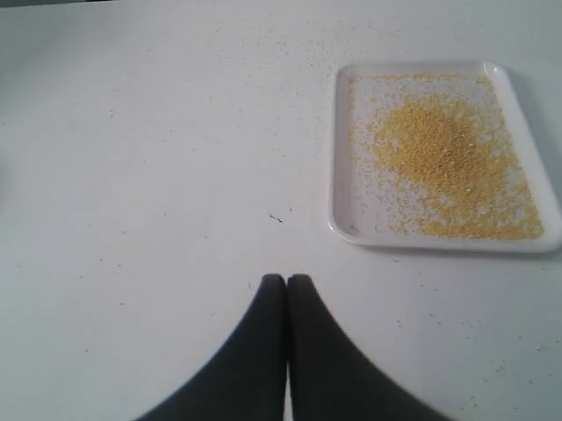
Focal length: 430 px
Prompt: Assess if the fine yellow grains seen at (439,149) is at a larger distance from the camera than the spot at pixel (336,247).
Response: yes

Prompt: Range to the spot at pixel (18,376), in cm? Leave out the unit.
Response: 32.2

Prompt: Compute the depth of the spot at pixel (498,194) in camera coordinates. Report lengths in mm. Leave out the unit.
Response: 390

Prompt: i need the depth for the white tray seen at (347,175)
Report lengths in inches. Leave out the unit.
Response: 16.6

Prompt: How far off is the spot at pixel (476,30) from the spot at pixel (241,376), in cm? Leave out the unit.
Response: 61.4

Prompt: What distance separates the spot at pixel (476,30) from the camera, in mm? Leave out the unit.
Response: 570

